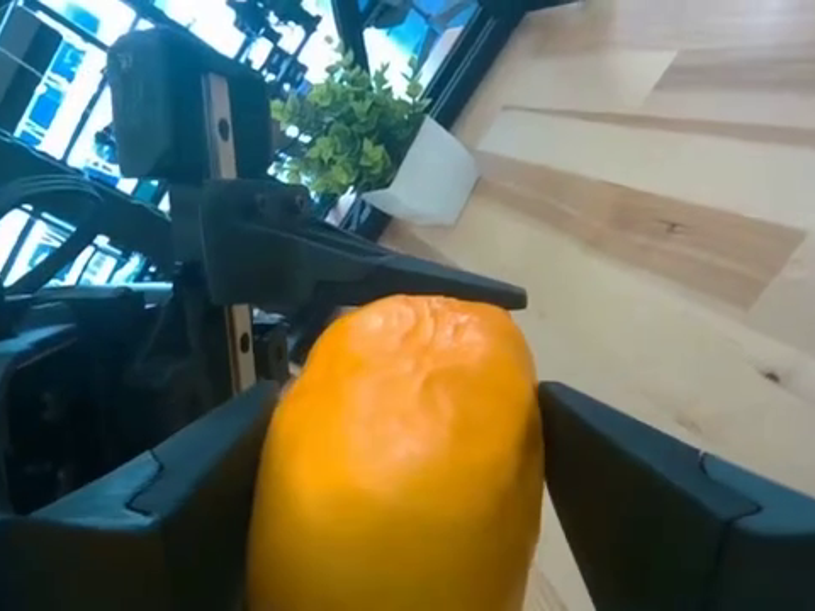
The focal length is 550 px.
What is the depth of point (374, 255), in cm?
15.4
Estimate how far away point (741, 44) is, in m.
0.282
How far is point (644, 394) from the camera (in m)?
0.238
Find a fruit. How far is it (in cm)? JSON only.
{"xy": [398, 508], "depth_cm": 7.3}
